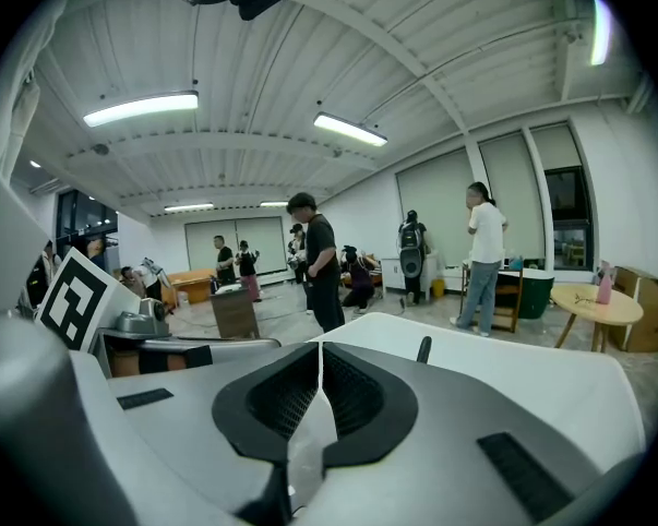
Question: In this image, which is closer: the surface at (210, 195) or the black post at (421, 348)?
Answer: the black post at (421, 348)

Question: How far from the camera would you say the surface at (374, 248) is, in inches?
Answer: 154.1 in

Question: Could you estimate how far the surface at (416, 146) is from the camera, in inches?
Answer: 95.8 in

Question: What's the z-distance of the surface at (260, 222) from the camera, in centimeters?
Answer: 511.8 cm

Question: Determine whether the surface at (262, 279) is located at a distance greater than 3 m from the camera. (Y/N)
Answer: Y

